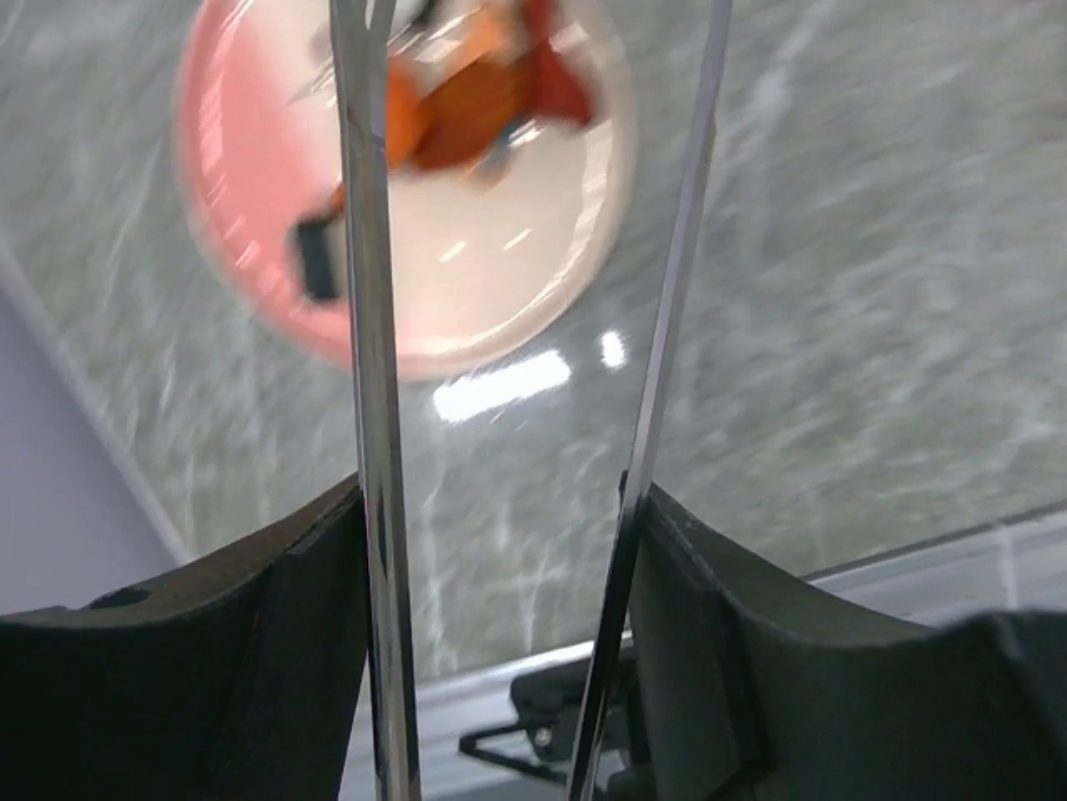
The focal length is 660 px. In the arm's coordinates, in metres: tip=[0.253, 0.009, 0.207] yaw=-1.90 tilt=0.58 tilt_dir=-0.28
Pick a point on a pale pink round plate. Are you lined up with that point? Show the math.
Pale pink round plate: pixel (490, 262)
Going straight down, the gripper lands at: (534, 329)
Gap right in the picture ≈ -0.022 m
Gap up in the picture ≈ 0.031 m
Picture right, in the arm's axes = (cos(yaw), sin(yaw)) = (cos(-1.90), sin(-1.90)) = (-0.323, -0.946)
Picture up, in the arm's axes = (-sin(yaw), cos(yaw)) = (0.946, -0.323)
Move = gap right × picture right + gap up × picture up = -0.022 × (-0.323, -0.946) + 0.031 × (0.946, -0.323) = (0.036, 0.011) m
New position = tip + move = (0.253, 0.009) + (0.036, 0.011) = (0.289, 0.020) m
Length of the move = √(0.036² + 0.011²) = 0.038 m
Lined up (within 0.02 m)? 0.038 ≥ 0.02, so no
